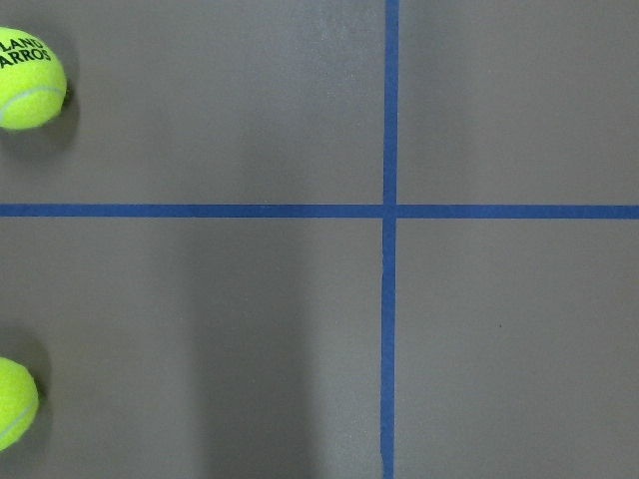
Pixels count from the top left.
[request] How far is point (31, 324) from me, looking through this camera?
[reply] 0.36 m
[request] Guess how far point (276, 74) is from the lens.
[reply] 0.35 m
[request] Find the distance between point (347, 61) and the camera.
[reply] 0.35 m
[request] Say the depth of point (184, 233).
[reply] 0.35 m
[request] Straight-line distance, point (138, 241) to point (184, 233)?
[reply] 0.04 m
[request] How far is point (541, 364) from me, looking through this camera?
[reply] 0.34 m
[request] From this vantage point, how far off is point (477, 77)?
[reply] 0.34 m
[request] depth of point (138, 241)
[reply] 0.35 m
